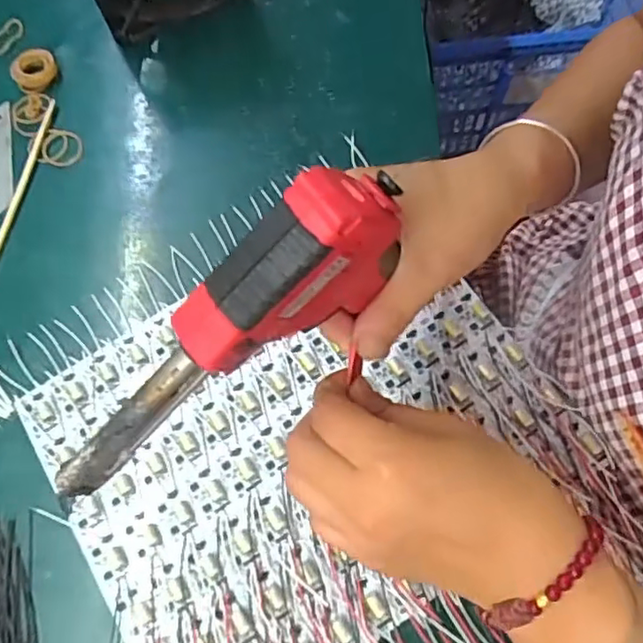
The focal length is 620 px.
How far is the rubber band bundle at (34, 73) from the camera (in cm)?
50.4
